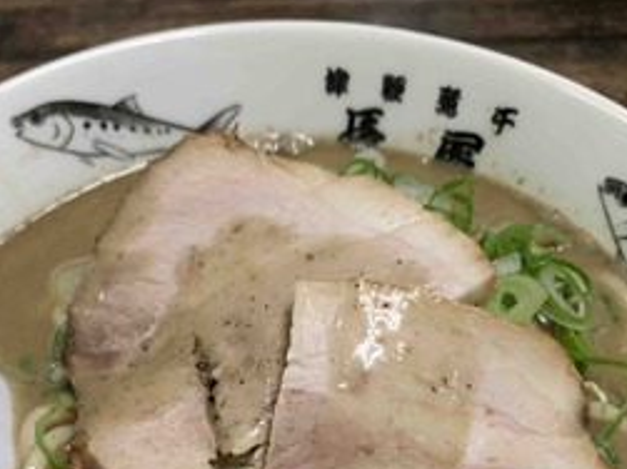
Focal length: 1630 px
### Tell me the distance from the camera to the chashu pork slice at column 221, row 313. I need it in cm. No need to be exact. Digits only.
30

